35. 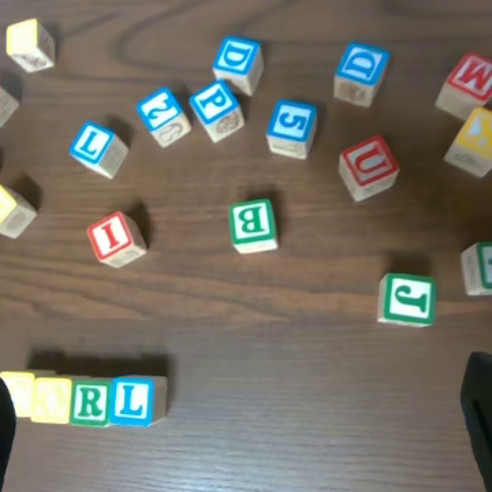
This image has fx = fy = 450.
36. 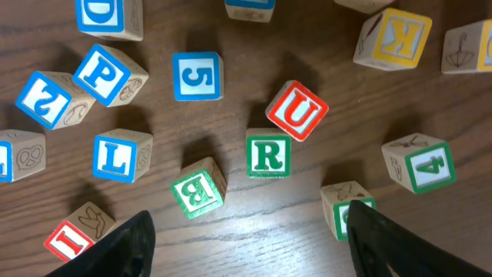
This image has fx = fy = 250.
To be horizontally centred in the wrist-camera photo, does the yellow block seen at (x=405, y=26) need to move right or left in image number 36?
left
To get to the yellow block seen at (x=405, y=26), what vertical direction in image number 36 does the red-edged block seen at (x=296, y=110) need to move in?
up
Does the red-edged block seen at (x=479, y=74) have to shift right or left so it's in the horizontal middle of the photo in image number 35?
left
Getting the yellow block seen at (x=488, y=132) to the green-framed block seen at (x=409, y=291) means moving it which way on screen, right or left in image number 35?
left
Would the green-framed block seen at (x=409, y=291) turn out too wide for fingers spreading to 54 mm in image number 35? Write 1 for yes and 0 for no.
0
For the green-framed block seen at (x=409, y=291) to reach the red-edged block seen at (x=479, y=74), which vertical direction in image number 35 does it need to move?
up
